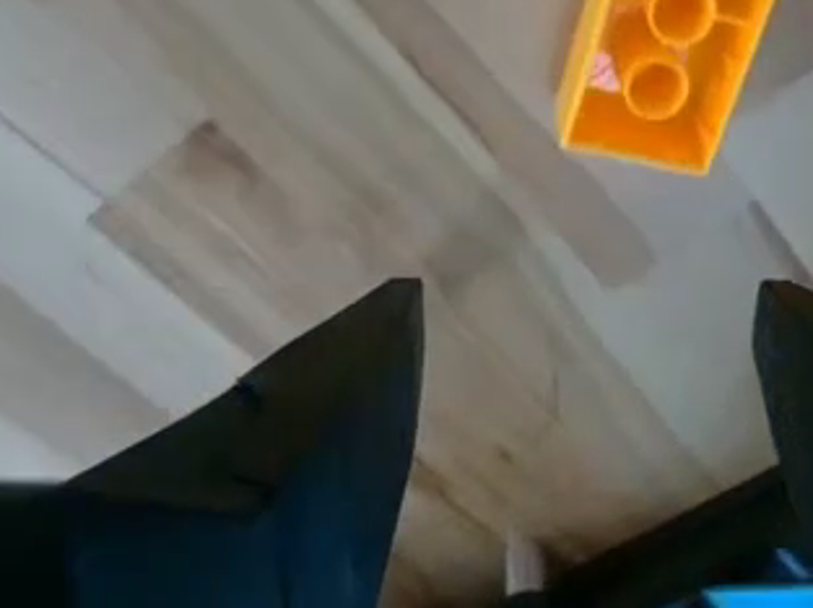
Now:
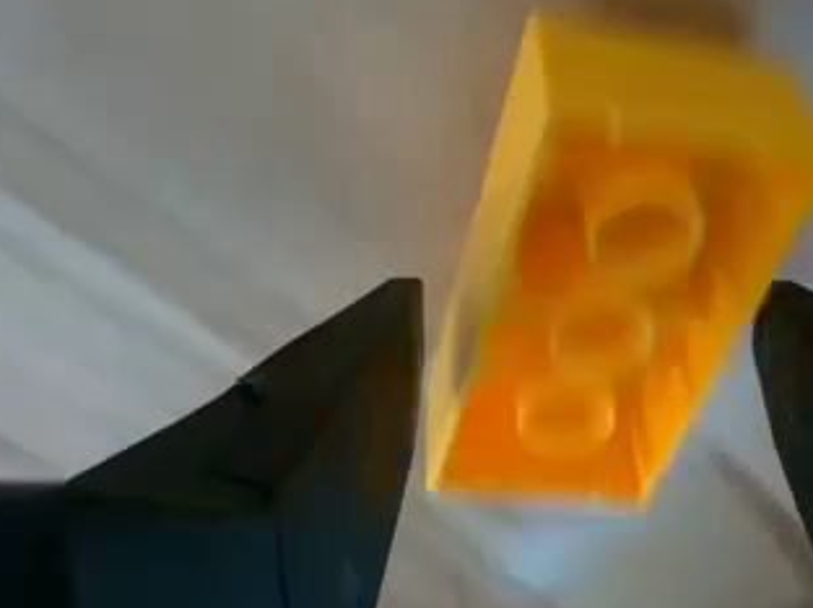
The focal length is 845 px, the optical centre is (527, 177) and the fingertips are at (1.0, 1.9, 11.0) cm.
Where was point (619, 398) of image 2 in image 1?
[691, 72]
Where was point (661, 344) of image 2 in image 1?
[718, 30]
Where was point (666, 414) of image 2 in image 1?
[721, 91]
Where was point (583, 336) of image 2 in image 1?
[668, 13]
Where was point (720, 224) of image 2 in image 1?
out of view
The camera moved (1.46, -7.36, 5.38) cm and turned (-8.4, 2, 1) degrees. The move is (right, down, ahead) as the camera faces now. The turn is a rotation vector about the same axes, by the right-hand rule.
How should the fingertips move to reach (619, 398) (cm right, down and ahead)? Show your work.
Same point in image 1: (691, 72)
Lens distortion: small
Corrected for the turn = (691, 72) rotated by (8.4, -2, -1) degrees = (662, -59)
Disparity in y = -59 - 398 = -457 px
Pixels from centre = -59 - 177 = -236 px
Depth = (focal length * move down - pixels from centre * move ahead) / disparity = (845 * (-7.36) - (-236) * 5.38) / (-457) = (-6219.2 - (-1269.68)) / (-457) = -4949.52 / (-457) = 10.8 cm
Right of the camera = (x - centre x) * depth / focal length = (619 - 527) * 10.8 / 845 = 1.2 cm
Down from the camera = (y - centre y) * depth / focal length = (398 - 177) * 10.8 / 845 = 2.8 cm
From the fingertips = (right, down, depth) - fingertips = (1.2, 2.8, 10.8) - (1.0, 1.9, 11.0) = (0.2, 0.9, -0.2) cm
Is that point where the fingertips would close? yes
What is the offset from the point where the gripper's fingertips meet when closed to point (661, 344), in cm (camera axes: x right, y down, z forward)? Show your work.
Same point in image 1: (718, 30)
Lens distortion: small
Corrected for the turn = (718, 30) rotated by (8.4, -2, -1) degrees = (690, -104)
Disparity in y = -104 - 344 = -448 px
Pixels from centre = -104 - 177 = -281 px
Depth = (focal length * move down - pixels from centre * move ahead) / disparity = (845 * (-7.36) - (-281) * 5.38) / (-448) = (-6219.2 - (-1511.78)) / (-448) = -4707.42 / (-448) = 10.5 cm
Right of the camera = (x - centre x) * depth / focal length = (661 - 527) * 10.5 / 845 = 1.7 cm
Down from the camera = (y - centre y) * depth / focal length = (344 - 177) * 10.5 / 845 = 2.1 cm
From the fingertips = (right, down, depth) - fingertips = (1.7, 2.1, 10.5) - (1.0, 1.9, 11.0) = (0.7, 0.2, -0.5) cm
Is that point where the fingertips would close? yes
